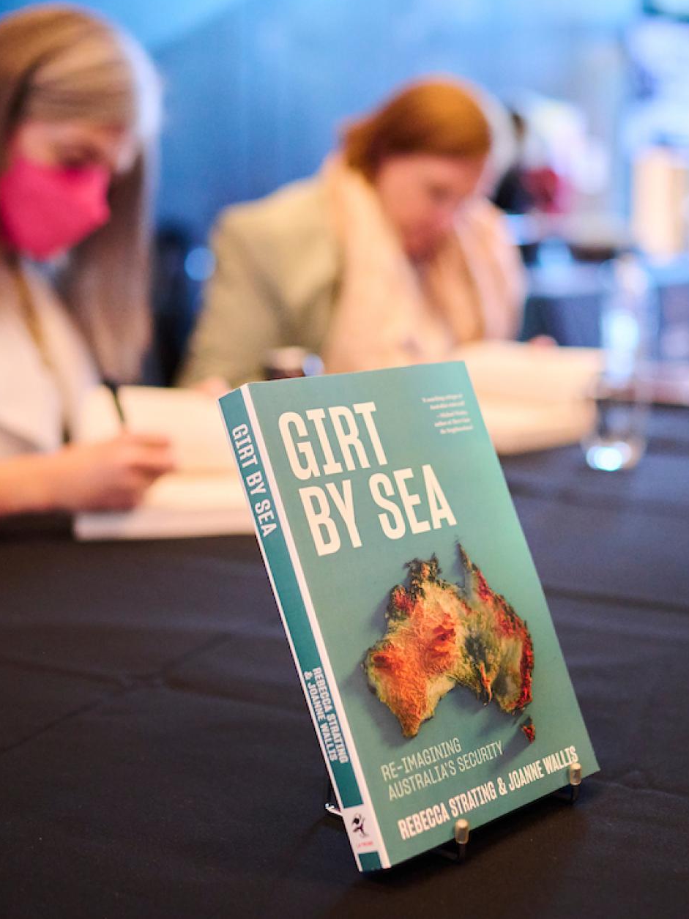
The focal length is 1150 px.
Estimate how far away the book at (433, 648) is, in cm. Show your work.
Opposite edges: (322, 375), (465, 843)
True size ≈ 24.0 cm
Size in pixels = √((465 - 322)² + (843 - 375)²) = 489 px
Distance from the camera = focal length · true size / size in pixels = 1150 · 24.0 / 489 = 56.4 cm
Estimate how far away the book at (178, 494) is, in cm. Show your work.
Opposite edges: (73, 522), (253, 523)
True size ≈ 19.4 cm
Size in pixels = √((253 - 73)² + (523 - 522)²) = 180 px
Distance from the camera = focal length · true size / size in pixels = 1150 · 19.4 / 180 = 123.9 cm
